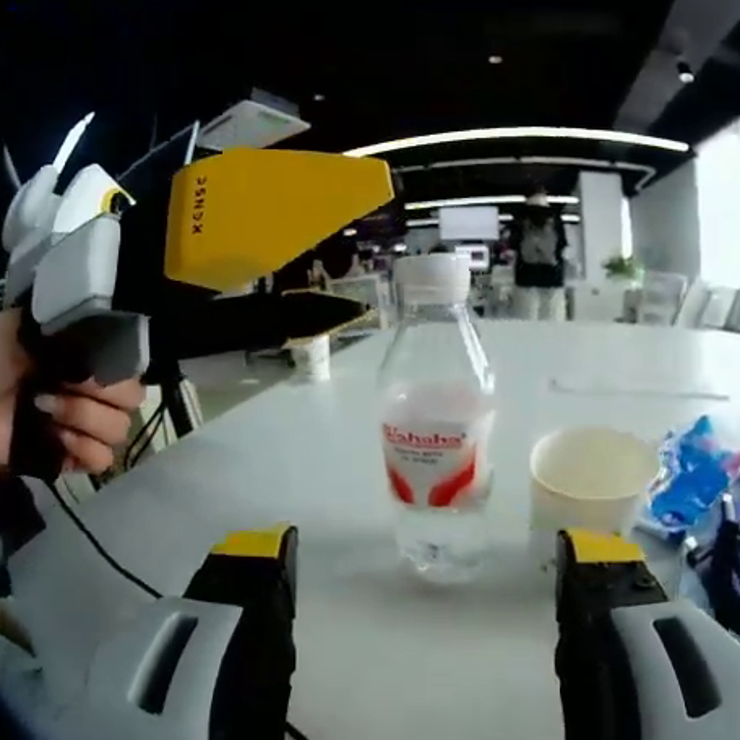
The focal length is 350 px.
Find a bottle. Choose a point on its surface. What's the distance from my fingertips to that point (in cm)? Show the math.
Where the fingertips would meet: pixel (448, 522), depth ≈ 12.8 cm
Bottle: pixel (438, 432), depth ≈ 14.1 cm
Forward = object depth - fingertip depth = 14.1 - 12.8 = 1.3 cm
Right of the fingertips ≈ -0.4 cm
Down from the fingertips ≈ -3.4 cm
Distance = sqrt(forward^2 + right^2 + down^2) = sqrt(1.3^2 + (-0.4)^2 + (-3.4)^2) = 3.7 cm
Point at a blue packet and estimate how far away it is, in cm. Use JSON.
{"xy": [690, 469], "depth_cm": 20.5}
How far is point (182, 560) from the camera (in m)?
0.18
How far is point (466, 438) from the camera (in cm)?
14.2
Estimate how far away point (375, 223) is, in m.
3.21
